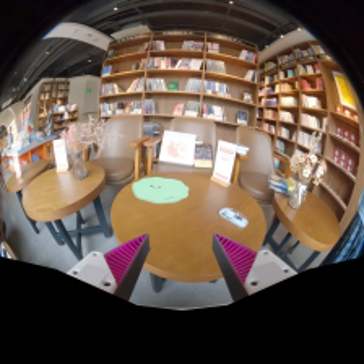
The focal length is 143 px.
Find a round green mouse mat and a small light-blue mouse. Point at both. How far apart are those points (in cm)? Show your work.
Round green mouse mat: pixel (159, 191), depth ~ 61.2 cm
Small light-blue mouse: pixel (234, 217), depth ~ 46.9 cm
Gap across the image ~ 29.4 cm
Depth gap = 61.2 - 46.9 = 14.3 cm
Distance = sqrt(gap across the image**2 + depth gap**2) = sqrt(29.4**2 + 14.3**2) = 32.7 cm
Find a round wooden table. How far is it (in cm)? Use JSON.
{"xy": [182, 231], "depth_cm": 41.4}
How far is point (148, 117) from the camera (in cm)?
225.6
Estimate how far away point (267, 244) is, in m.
0.952
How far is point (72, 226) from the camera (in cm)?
91.0
